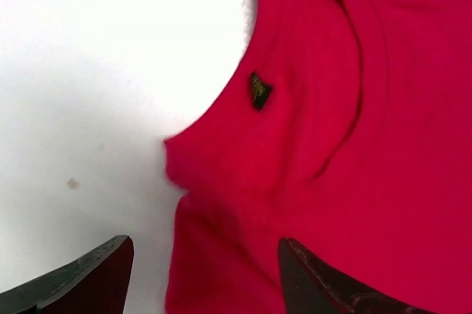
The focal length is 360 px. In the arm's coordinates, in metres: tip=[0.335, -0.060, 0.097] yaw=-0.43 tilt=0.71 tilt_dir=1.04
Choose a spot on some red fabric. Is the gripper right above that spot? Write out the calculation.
Red fabric: at (396, 185)
Going straight down, the gripper lands at: (197, 206)
Gap right in the image ≈ 0.132 m
Gap up in the image ≈ 0.013 m
Image right, in the arm's axes = (cos(yaw), sin(yaw)) = (cos(-0.43), sin(-0.43)) = (0.909, -0.417)
Image up, in the arm's axes = (-sin(yaw), cos(yaw)) = (0.417, 0.909)
Move = gap right × image right + gap up × image up = 0.132 × (0.909, -0.417) + 0.013 × (0.417, 0.909) = (0.125, -0.043) m
Goal = tip + move = (0.335, -0.060) + (0.125, -0.043) = (0.460, -0.103) m
Length of the move = √(0.125² + (-0.043)²) = 0.132 m
Lined up (within 0.02 m)? 0.132 ≥ 0.02, so no
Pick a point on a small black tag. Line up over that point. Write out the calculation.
Small black tag: at (261, 90)
Going straight down, the gripper lands at: (197, 206)
Gap right in the image ≈ 0.040 m
Gap up in the image ≈ 0.072 m
Image right, in the arm's axes = (cos(yaw), sin(yaw)) = (cos(-0.43), sin(-0.43)) = (0.909, -0.417)
Image up, in the arm's axes = (-sin(yaw), cos(yaw)) = (0.417, 0.909)
Move = gap right × image right + gap up × image up = 0.040 × (0.909, -0.417) + 0.072 × (0.417, 0.909) = (0.066, 0.049) m
Goal = tip + move = (0.335, -0.060) + (0.066, 0.049) = (0.401, -0.011) m
Length of the move = √(0.066² + 0.049²) = 0.082 m
Lined up before moving (within 0.02 m)? 0.082 ≥ 0.02, so no
